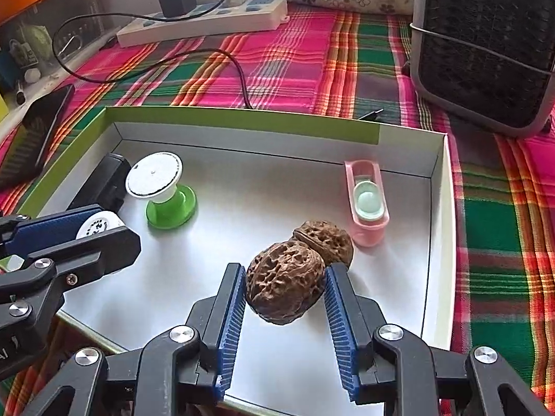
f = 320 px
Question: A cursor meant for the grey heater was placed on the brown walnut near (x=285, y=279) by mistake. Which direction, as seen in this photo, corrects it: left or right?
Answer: right

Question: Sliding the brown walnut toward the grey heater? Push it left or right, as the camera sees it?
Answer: right

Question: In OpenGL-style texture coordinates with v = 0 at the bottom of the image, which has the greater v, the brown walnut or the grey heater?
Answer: the grey heater

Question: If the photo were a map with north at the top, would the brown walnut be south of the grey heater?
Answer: yes

